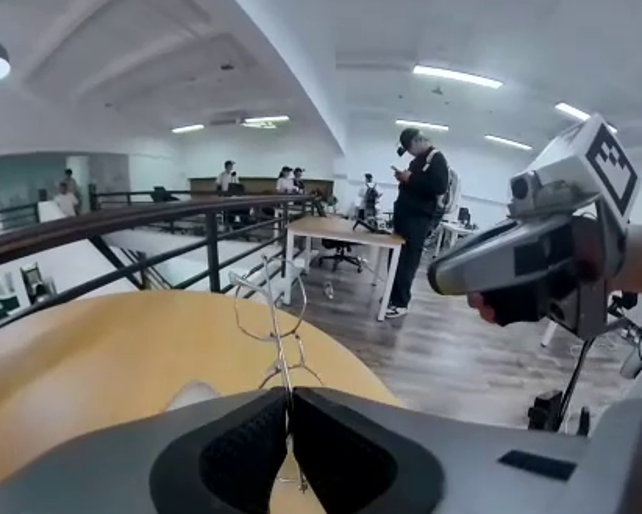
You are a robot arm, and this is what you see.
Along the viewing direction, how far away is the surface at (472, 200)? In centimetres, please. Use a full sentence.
The estimated depth of the surface at (472, 200) from the camera is 552.8 cm.
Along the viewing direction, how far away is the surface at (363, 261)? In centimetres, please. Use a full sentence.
The estimated depth of the surface at (363, 261) from the camera is 359.1 cm.
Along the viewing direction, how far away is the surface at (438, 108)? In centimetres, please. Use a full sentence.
The estimated depth of the surface at (438, 108) from the camera is 501.7 cm.
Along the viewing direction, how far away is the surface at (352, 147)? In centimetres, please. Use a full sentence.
The estimated depth of the surface at (352, 147) from the camera is 611.3 cm.
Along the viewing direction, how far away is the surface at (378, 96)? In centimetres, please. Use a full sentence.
The estimated depth of the surface at (378, 96) from the camera is 482.8 cm.
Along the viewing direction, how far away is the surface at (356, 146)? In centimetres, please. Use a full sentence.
The estimated depth of the surface at (356, 146) from the camera is 606.9 cm.
